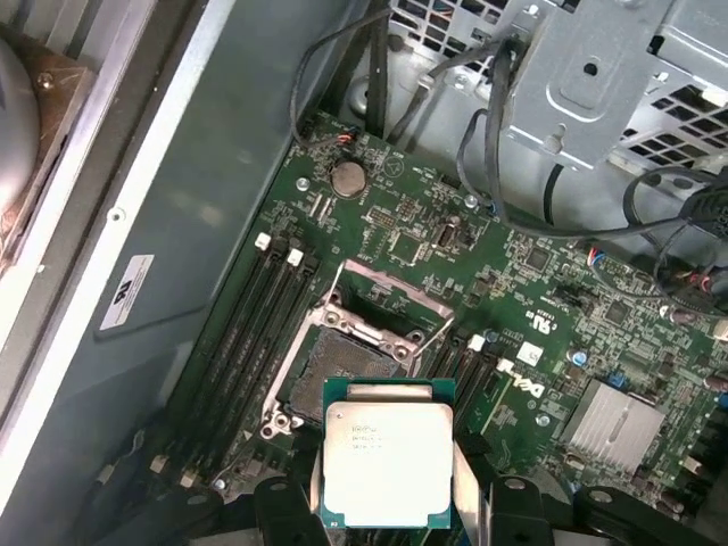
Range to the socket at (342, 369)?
roughly 27.7 cm
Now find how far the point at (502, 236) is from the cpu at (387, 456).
roughly 17.2 cm
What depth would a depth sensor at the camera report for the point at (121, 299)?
roughly 16.5 cm
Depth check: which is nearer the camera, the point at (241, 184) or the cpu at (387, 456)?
the cpu at (387, 456)
